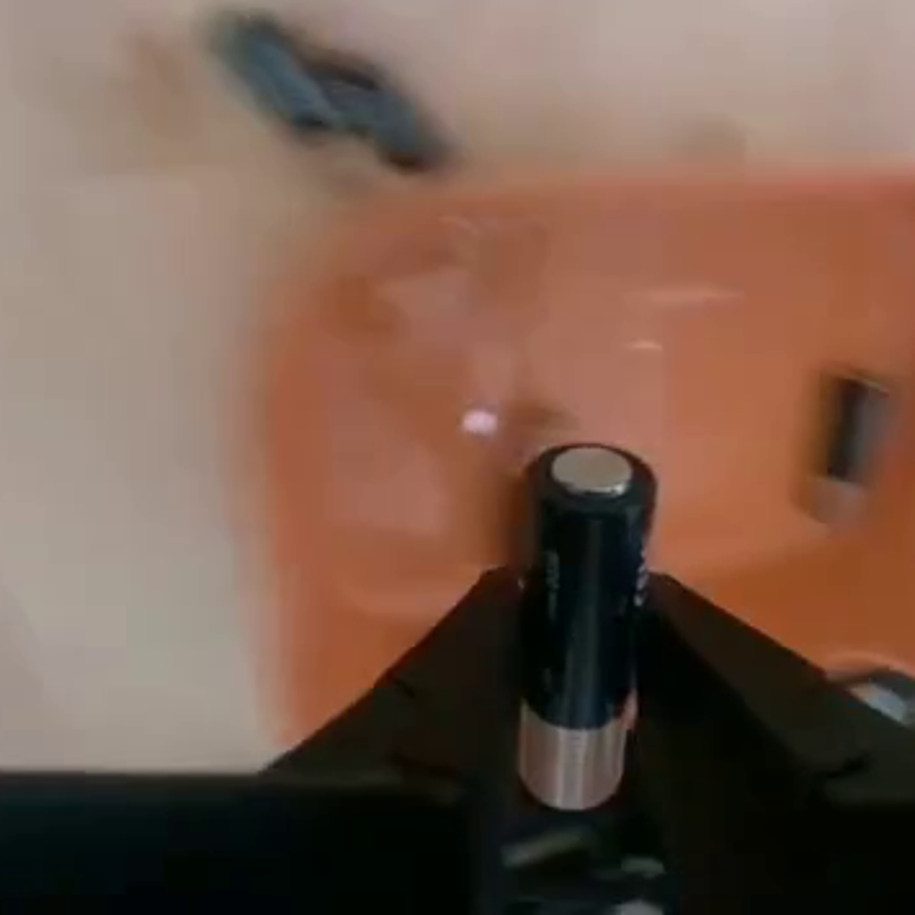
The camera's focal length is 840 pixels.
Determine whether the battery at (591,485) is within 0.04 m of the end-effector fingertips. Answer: yes
